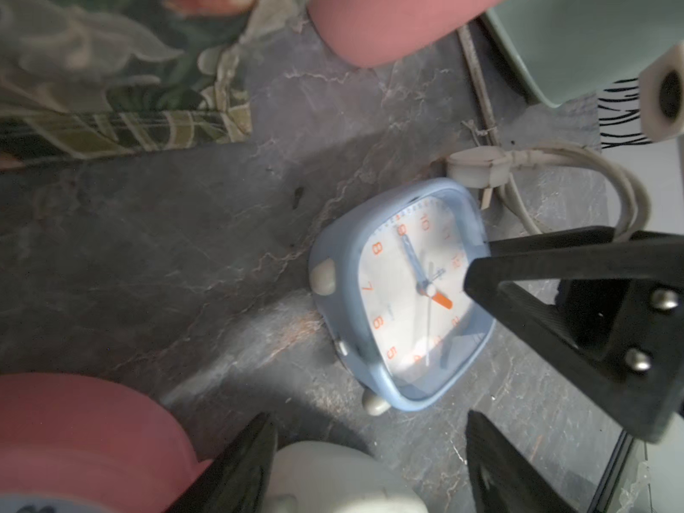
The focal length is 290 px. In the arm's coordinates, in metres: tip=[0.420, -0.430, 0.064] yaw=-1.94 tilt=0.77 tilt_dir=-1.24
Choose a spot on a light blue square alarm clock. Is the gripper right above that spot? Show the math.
Light blue square alarm clock: pixel (389, 259)
Going straight down, the gripper lands at: (306, 371)
Offset right in the image: about 0.027 m
Offset up in the image: about 0.050 m
Image right, in the arm's axes = (cos(yaw), sin(yaw)) = (cos(-1.94), sin(-1.94)) = (-0.361, -0.933)
Image up, in the arm's axes = (-sin(yaw), cos(yaw)) = (0.933, -0.361)
Move = offset right * image right + offset up * image up = 0.027 * (-0.361, -0.933) + 0.050 * (0.933, -0.361) = (0.037, -0.043) m
Target = tip + move = (0.420, -0.430) + (0.037, -0.043) = (0.457, -0.473) m
Distance to move = sqrt(0.037^2 + (-0.043)^2) = 0.057 m
Lined up (within 0.02 m)? 0.057 >= 0.02, so no
